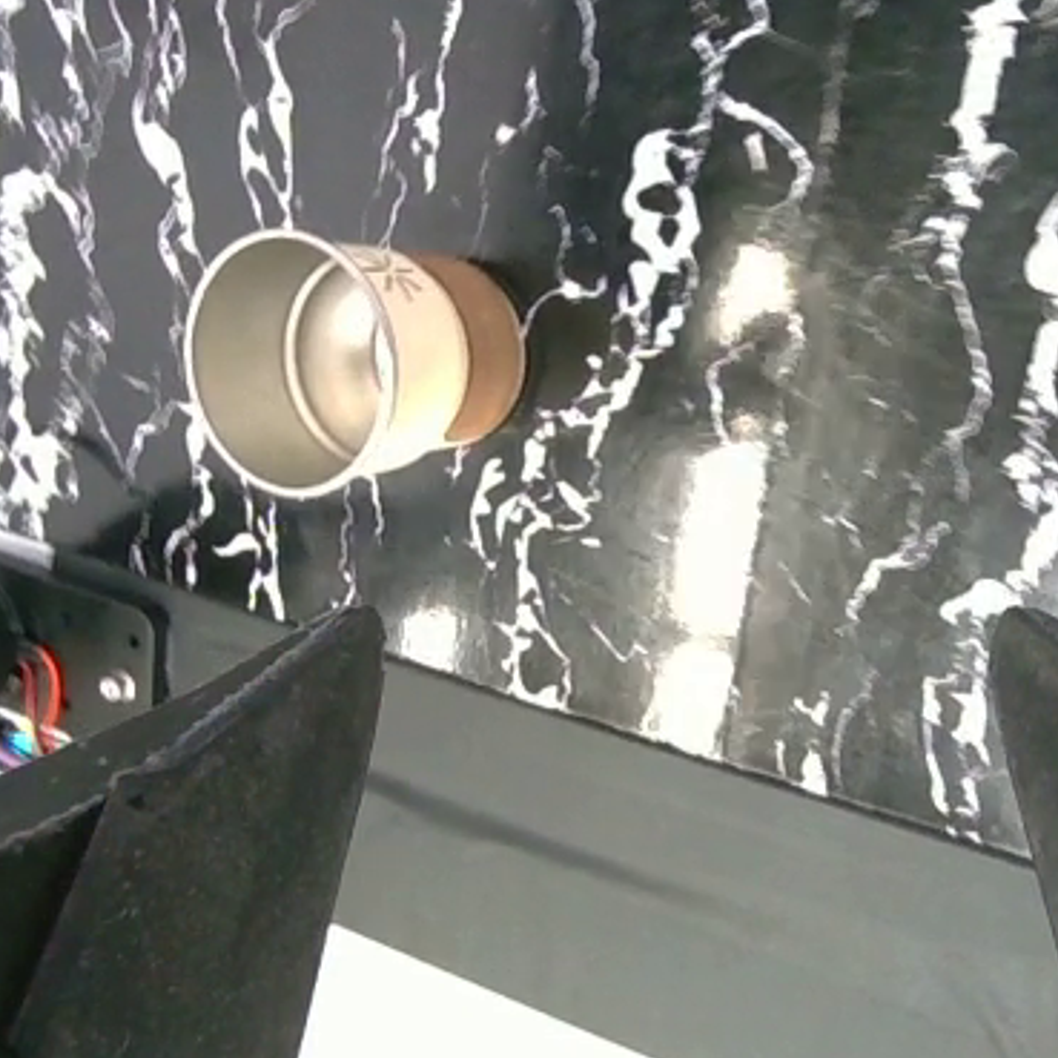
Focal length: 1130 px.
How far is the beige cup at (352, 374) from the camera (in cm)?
34.6
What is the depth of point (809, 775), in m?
0.37
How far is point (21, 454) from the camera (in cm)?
49.3
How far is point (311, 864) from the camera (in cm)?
12.2
